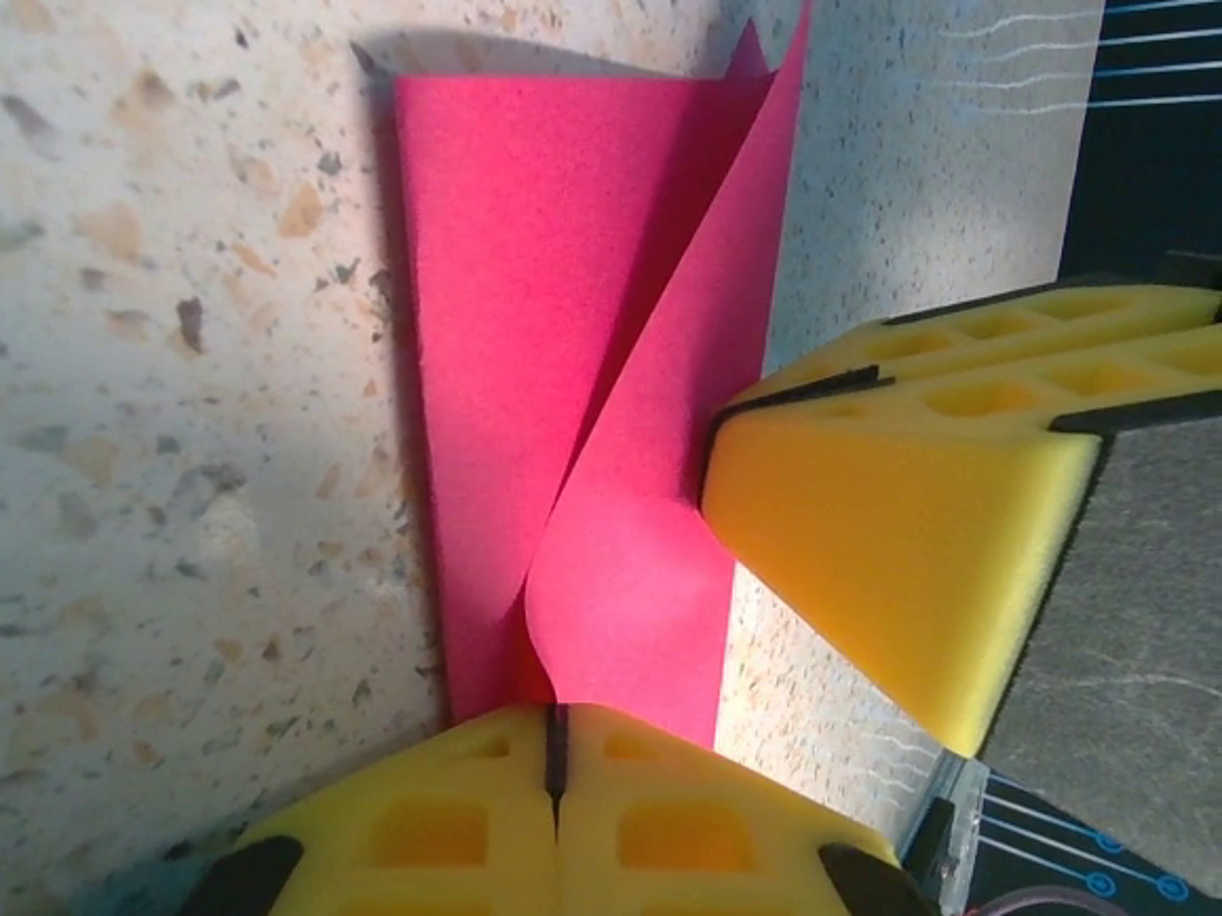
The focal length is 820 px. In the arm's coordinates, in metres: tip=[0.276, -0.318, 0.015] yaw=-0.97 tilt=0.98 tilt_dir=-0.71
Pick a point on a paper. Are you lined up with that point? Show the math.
Paper: at (507, 323)
Going straight down, the gripper lands at: (508, 729)
Offset right in the picture ≈ -0.003 m
Offset up in the picture ≈ 0.048 m
Picture right, in the arm's axes = (cos(yaw), sin(yaw)) = (cos(-0.97), sin(-0.97)) = (0.565, -0.825)
Picture up, in the arm's axes = (-sin(yaw), cos(yaw)) = (0.825, 0.565)
Move = offset right × picture right + offset up × picture up = -0.003 × (0.565, -0.825) + 0.048 × (0.825, 0.565) = (0.038, 0.030) m
New position = tip + move = (0.276, -0.318) + (0.038, 0.030) = (0.314, -0.288) m
Length of the move = √(0.038² + 0.030²) = 0.048 m
Lined up (within 0.02 m)? 0.048 ≥ 0.02, so no
